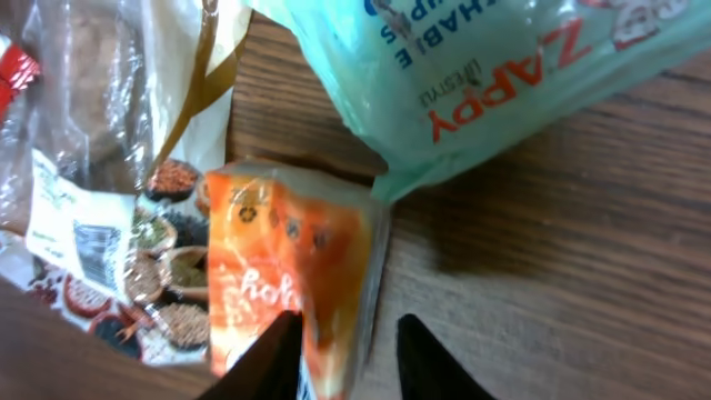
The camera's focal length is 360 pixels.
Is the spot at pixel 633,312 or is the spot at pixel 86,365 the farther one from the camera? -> spot at pixel 86,365
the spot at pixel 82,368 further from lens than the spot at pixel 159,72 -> yes
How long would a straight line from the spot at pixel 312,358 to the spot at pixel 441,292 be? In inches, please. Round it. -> 2
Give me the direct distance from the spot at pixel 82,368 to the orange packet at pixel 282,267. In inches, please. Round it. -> 8
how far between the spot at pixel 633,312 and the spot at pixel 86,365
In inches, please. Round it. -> 11
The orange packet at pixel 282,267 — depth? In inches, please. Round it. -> 4
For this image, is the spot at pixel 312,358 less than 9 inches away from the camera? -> yes
